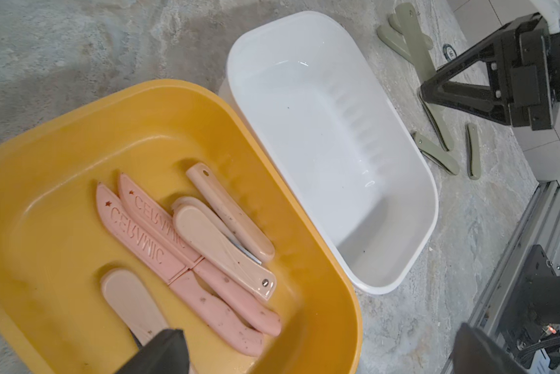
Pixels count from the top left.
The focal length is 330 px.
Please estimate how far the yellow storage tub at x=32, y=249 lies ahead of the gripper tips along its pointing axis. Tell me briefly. The yellow storage tub: 94 millimetres.
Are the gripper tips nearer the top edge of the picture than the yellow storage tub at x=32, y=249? No.
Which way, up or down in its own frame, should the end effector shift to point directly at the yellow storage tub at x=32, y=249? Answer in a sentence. Shift down.
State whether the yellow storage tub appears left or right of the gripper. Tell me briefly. Should be left.
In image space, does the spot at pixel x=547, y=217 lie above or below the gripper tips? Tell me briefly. The spot at pixel x=547, y=217 appears above the gripper tips in the photo.
